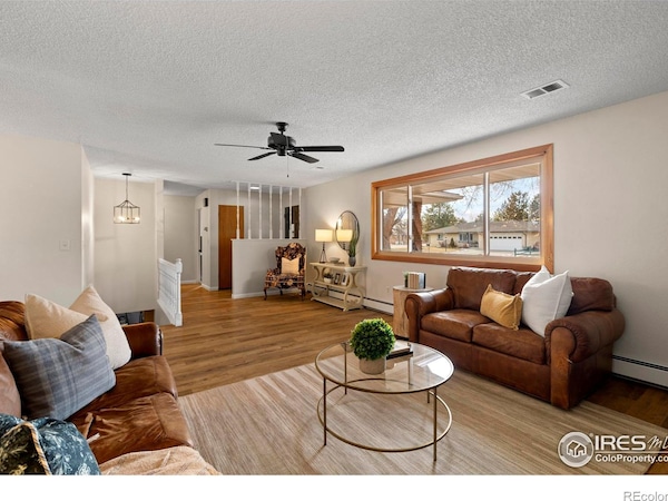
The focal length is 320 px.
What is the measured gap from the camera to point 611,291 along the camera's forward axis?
267cm

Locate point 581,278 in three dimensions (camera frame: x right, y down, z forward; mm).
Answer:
(2154, 247, 2780)

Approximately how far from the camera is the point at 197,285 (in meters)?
8.48

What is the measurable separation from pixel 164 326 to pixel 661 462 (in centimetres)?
505

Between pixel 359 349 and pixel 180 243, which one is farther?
pixel 180 243

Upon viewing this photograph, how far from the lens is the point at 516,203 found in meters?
3.65

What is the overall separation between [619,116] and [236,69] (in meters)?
3.19

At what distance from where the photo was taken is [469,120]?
3.18 meters

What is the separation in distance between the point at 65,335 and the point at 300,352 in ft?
7.22

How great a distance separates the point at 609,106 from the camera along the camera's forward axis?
9.22 ft

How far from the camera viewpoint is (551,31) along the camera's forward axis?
71.2 inches

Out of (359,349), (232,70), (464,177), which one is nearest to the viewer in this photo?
(359,349)

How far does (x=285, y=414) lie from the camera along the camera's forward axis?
221 cm

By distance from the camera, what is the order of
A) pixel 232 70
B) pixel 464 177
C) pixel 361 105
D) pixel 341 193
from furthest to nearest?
pixel 341 193 → pixel 464 177 → pixel 361 105 → pixel 232 70

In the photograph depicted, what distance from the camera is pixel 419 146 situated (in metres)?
4.09

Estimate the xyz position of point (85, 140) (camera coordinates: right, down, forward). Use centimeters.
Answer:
(-290, -128, 381)

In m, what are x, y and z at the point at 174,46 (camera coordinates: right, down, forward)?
(-0.96, -1.24, 1.97)

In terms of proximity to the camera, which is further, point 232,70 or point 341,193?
point 341,193

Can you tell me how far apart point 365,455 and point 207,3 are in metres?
2.50

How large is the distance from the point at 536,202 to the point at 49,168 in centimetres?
554

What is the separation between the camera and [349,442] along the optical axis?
1827 mm

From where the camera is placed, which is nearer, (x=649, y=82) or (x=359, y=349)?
(x=359, y=349)

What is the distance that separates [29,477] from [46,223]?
14.0 feet
